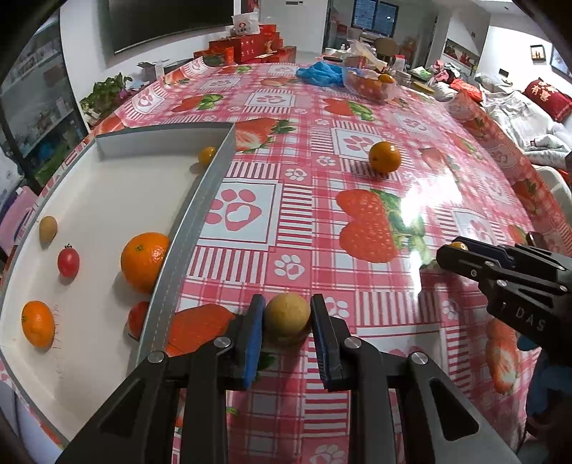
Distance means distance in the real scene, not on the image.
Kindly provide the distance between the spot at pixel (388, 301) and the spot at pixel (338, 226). 6.9 centimetres.
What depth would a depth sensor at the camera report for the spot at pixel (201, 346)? 7.3 centimetres.
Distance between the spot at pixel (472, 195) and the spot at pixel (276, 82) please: 41.2 centimetres.
